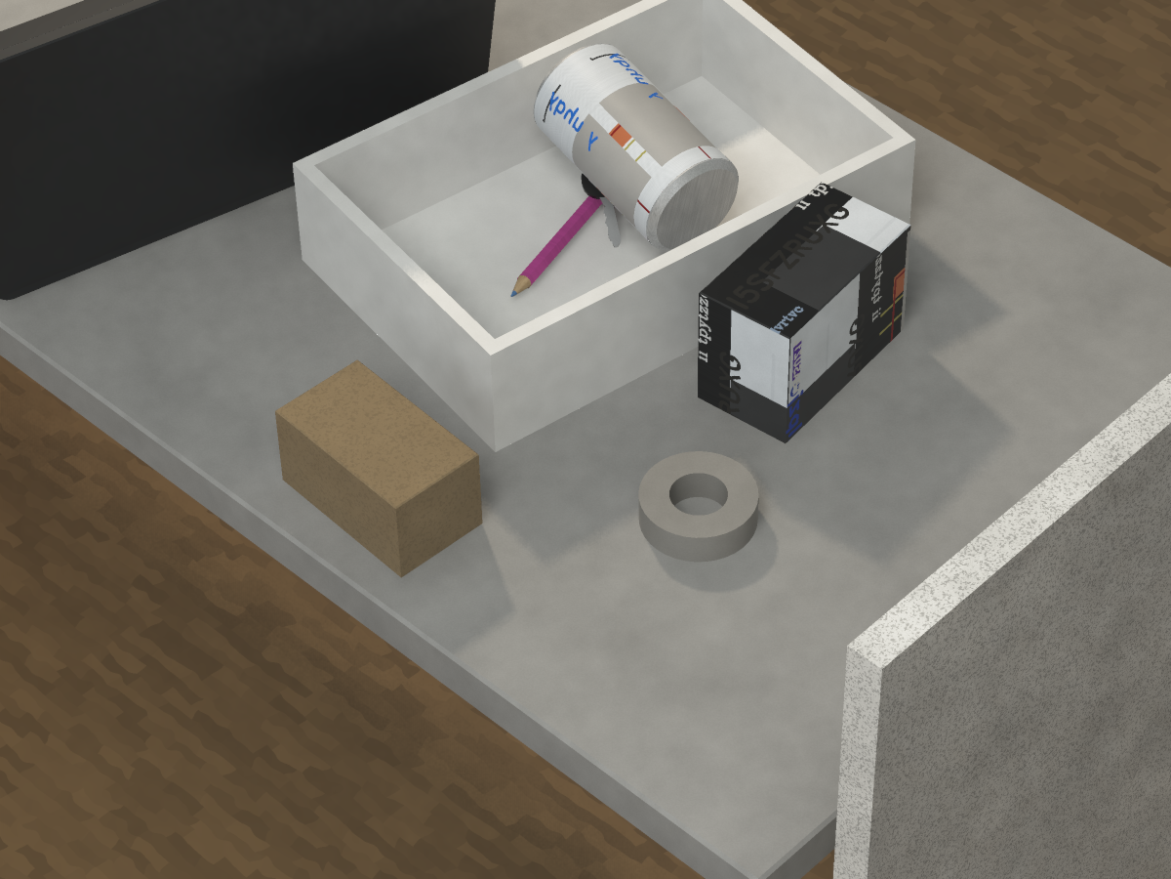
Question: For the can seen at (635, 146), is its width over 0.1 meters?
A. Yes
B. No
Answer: B.

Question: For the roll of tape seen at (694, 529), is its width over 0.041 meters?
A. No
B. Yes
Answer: B.

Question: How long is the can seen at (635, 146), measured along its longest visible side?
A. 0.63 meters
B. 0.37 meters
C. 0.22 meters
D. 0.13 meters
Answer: D.

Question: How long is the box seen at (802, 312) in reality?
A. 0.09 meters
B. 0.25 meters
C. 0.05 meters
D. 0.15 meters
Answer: D.

